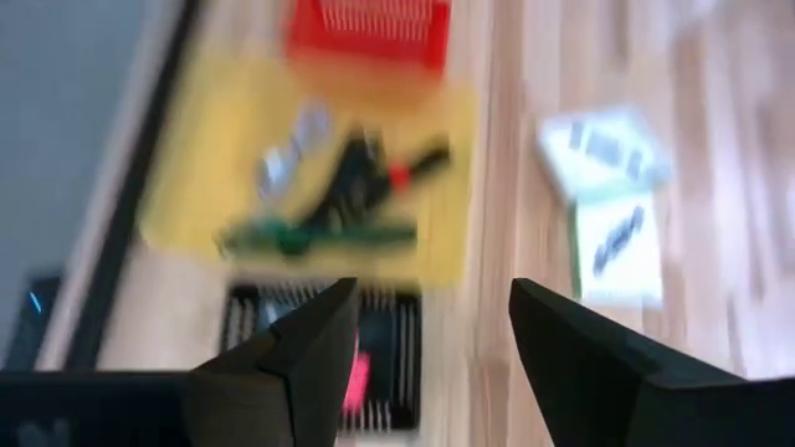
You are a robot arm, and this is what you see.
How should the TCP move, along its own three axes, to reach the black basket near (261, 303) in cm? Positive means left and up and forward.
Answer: (12.6, -11.7, 19.4)
